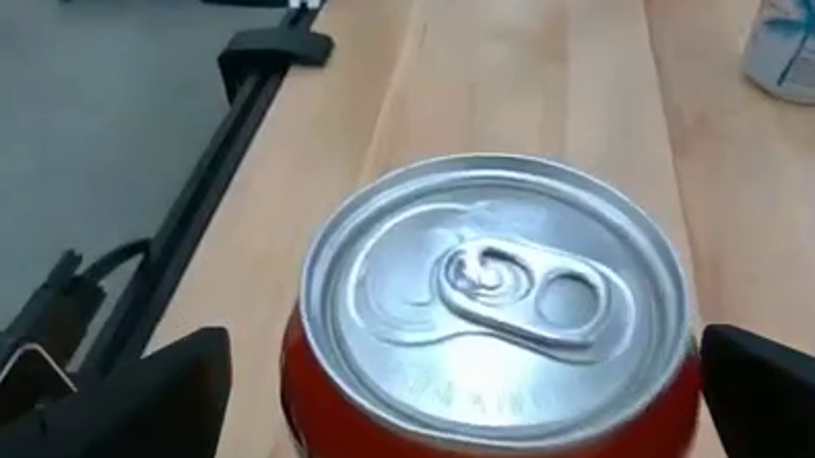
Question: How big is the gap between the gripper tips and the can at (x=490, y=362)? In centimetres, please. A rough figure will do.
Answer: 3

